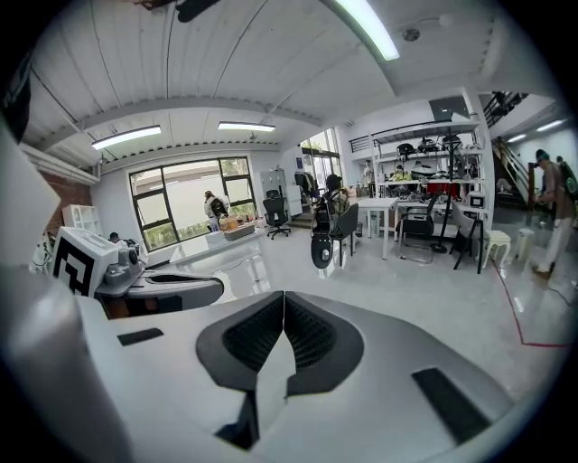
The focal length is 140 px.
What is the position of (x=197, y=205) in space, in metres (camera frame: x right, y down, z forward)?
(-2.637, -0.633, 3.616)

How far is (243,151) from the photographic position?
4.056 m

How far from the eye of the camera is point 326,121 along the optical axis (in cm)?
303.2

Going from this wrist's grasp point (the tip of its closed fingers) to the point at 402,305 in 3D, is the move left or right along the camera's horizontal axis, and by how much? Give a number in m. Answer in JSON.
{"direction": "right", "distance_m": 1.066}

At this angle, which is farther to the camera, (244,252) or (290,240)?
(290,240)

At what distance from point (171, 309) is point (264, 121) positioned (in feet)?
12.453

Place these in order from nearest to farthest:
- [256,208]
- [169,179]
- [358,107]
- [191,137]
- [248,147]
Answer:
[358,107]
[191,137]
[169,179]
[248,147]
[256,208]

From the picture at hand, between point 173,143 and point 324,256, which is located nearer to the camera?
point 324,256

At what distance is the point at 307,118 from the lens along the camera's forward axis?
2836 mm

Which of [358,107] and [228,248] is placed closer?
[228,248]

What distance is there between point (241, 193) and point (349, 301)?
4.327 m

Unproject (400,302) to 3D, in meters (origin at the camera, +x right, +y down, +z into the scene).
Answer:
(1.066, 0.704, 0.957)

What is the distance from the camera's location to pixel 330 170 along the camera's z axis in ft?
18.865

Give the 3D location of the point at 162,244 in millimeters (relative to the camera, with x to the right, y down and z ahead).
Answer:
(-3515, 498, 3067)

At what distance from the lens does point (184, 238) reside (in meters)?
3.471

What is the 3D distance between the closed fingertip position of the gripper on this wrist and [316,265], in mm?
1732

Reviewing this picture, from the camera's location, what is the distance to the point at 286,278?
1782 mm

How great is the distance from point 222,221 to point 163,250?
3.009m

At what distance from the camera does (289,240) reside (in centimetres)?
329.1

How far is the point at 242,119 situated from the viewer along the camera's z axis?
101.14 inches

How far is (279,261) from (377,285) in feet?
4.990

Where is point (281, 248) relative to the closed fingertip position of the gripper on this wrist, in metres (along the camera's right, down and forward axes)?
(-0.099, 0.397, 2.771)

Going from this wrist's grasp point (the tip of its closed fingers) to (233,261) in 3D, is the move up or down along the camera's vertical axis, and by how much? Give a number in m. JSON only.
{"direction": "down", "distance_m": 0.263}

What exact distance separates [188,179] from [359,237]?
4.742 meters

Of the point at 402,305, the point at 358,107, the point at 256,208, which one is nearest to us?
the point at 402,305

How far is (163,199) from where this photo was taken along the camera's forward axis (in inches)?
118.22

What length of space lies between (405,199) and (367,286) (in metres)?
1.829
